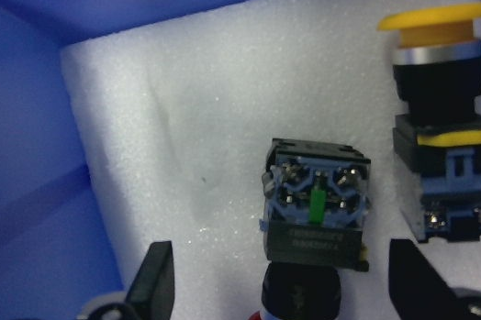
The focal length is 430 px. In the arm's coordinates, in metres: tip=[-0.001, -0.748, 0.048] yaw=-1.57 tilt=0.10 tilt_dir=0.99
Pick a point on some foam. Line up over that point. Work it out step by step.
Foam: at (183, 100)
Where the gripper would land: (278, 256)
Error right in the image ≈ -0.039 m
Error up in the image ≈ 0.058 m
Image right, in the arm's axes = (cos(yaw), sin(yaw)) = (cos(-1.57), sin(-1.57)) = (0.001, -1.000)
Image up, in the arm's axes = (-sin(yaw), cos(yaw)) = (1.000, 0.001)
Move = error right * image right + error up * image up = -0.039 * (0.001, -1.000) + 0.058 * (1.000, 0.001) = (0.058, 0.039) m
Goal = tip + move = (-0.001, -0.748) + (0.058, 0.039) = (0.057, -0.709) m
Length of the move = sqrt(0.058^2 + 0.039^2) = 0.070 m
Lined up already (within 0.02 m)? 0.070 >= 0.02, so no
